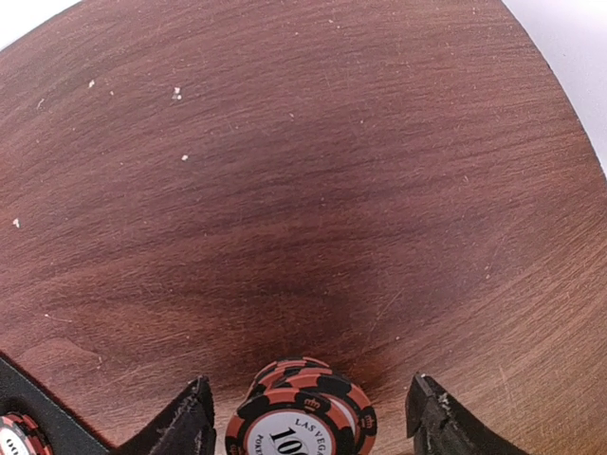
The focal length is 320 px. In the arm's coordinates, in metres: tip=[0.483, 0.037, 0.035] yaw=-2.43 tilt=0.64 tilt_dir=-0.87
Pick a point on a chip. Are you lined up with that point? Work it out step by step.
Chip: at (281, 421)
Spot straight below the gripper: (313, 397)
Offset right in the image ≈ -0.010 m
Offset up in the image ≈ -0.005 m
Image right, in the arm's axes = (cos(yaw), sin(yaw)) = (cos(-2.43), sin(-2.43)) = (-0.757, -0.653)
Image up, in the arm's axes = (-sin(yaw), cos(yaw)) = (0.653, -0.757)
Move = offset right × image right + offset up × image up = -0.010 × (-0.757, -0.653) + (-0.005) × (0.653, -0.757) = (0.004, 0.010) m
New position = tip + move = (0.483, 0.037) + (0.004, 0.010) = (0.487, 0.047) m
Distance to move = √(0.004² + 0.010²) = 0.011 m
Lined up (within 0.02 m)? 0.011 < 0.02, so yes
